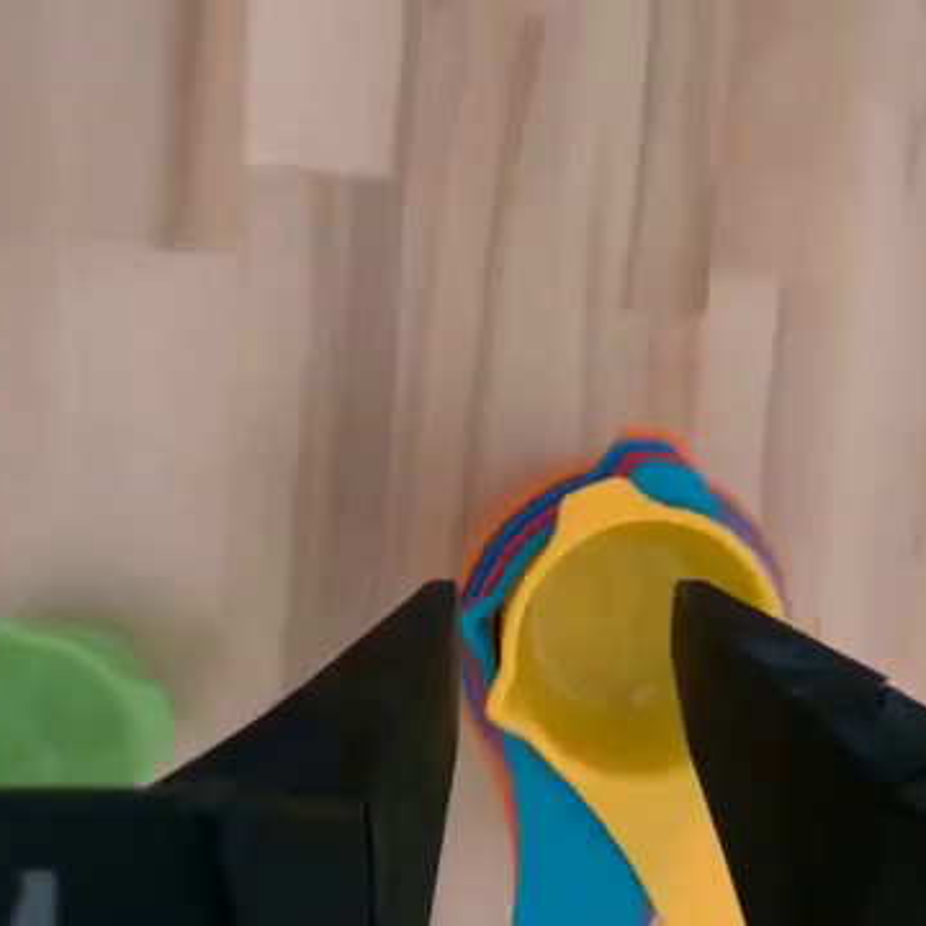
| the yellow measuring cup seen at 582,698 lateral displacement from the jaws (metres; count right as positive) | 0.009 |
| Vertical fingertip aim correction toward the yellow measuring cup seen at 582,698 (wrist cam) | down |
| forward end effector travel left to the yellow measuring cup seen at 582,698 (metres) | 0.070 |
